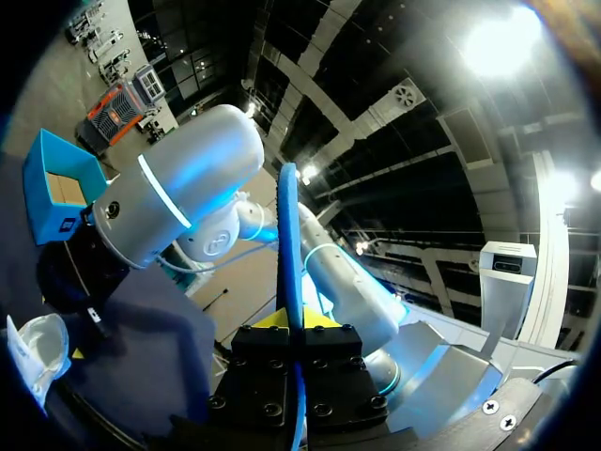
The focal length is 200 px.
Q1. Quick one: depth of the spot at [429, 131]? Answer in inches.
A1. 144.5 in

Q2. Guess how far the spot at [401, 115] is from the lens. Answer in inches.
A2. 155.3 in

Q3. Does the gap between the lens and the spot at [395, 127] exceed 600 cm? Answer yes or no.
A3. no

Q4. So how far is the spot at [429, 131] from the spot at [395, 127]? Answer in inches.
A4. 37.8 in

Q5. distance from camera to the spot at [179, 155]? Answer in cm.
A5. 14.0 cm

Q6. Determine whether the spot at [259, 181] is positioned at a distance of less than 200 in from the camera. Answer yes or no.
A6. yes

